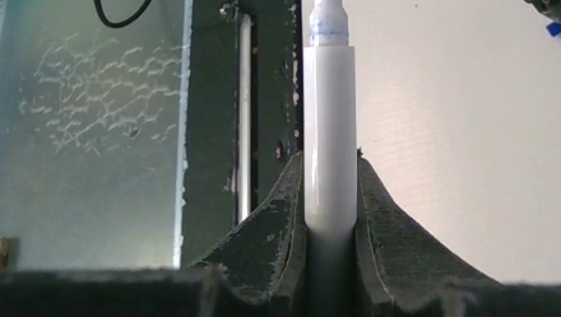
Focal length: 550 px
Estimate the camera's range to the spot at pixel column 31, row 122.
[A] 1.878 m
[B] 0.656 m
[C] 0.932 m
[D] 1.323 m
B
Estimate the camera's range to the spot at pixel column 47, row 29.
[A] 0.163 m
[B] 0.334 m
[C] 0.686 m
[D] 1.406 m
C
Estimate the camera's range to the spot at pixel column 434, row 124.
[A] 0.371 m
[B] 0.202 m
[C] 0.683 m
A
